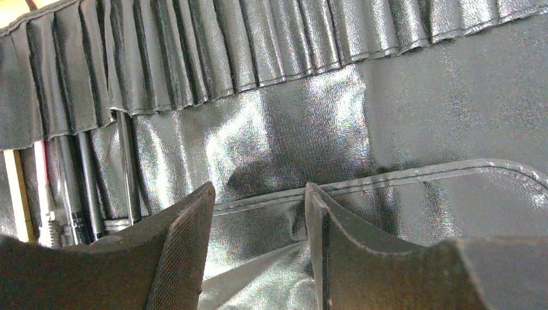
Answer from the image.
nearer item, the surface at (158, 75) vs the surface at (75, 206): The surface at (158, 75).
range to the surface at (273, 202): 0.152 metres.
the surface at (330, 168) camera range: 0.143 metres.
